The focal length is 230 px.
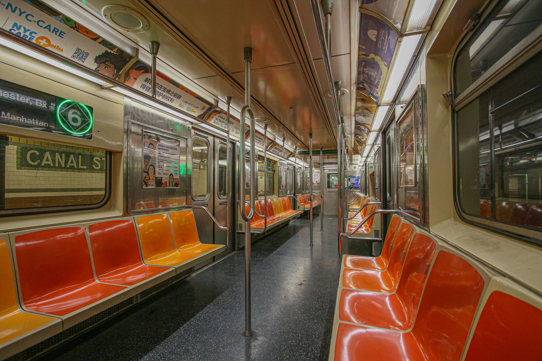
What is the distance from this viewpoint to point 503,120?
1149mm

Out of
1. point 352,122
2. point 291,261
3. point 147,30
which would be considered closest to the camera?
point 147,30

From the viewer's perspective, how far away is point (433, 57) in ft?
5.56

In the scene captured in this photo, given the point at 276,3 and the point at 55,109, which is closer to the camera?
the point at 276,3

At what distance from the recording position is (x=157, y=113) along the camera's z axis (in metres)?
2.97

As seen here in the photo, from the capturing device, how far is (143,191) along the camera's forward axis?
2750 mm

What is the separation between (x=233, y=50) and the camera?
2059mm

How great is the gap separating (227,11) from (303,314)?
263cm

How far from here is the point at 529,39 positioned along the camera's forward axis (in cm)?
91

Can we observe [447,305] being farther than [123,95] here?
No

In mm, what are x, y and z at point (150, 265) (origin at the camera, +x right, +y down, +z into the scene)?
(-1284, 899, 2422)

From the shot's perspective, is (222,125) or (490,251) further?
(222,125)

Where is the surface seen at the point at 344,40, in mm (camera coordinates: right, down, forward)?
(677, -1297, 2117)

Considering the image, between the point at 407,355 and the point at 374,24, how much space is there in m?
2.20

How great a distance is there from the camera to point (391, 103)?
3.17m

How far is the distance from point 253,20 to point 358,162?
1069cm

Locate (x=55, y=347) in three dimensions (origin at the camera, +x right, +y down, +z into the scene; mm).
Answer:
(-1627, 1260, 1723)

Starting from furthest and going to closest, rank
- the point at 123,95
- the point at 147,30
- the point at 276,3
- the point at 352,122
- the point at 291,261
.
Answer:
the point at 352,122
the point at 291,261
the point at 123,95
the point at 147,30
the point at 276,3

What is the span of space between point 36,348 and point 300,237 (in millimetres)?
4813

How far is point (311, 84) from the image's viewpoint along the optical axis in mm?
2688

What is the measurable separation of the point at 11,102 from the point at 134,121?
1.03 meters

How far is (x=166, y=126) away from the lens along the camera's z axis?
10.2ft

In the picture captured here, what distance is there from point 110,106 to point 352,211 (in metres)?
6.11
